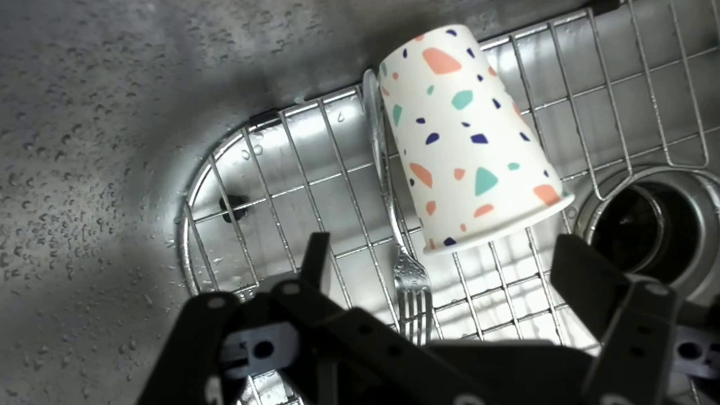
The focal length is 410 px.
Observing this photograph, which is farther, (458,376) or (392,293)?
(392,293)

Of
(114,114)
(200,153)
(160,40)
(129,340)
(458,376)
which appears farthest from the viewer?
(200,153)

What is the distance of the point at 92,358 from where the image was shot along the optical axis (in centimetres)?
20.4

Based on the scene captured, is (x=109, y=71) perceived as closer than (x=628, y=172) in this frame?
Yes

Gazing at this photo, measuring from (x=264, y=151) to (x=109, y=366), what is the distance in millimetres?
155

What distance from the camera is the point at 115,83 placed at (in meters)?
0.179

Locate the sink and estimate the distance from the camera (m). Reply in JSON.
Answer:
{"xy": [113, 169], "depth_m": 0.224}

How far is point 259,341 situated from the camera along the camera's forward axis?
0.113 m

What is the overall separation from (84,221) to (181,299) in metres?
0.091

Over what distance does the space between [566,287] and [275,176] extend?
20.2 cm

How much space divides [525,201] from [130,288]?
0.228 meters

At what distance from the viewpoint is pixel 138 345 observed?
0.238 metres

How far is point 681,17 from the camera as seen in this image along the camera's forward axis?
280 mm

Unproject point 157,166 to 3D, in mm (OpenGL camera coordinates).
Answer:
(-130, 24, -261)

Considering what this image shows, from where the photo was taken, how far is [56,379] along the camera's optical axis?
181 mm

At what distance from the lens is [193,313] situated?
0.103m

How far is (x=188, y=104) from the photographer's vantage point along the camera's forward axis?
23.1 centimetres

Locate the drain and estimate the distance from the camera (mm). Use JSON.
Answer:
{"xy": [647, 225], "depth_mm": 365}

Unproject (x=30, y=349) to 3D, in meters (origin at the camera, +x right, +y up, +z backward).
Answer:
(-0.139, -0.061, -0.173)
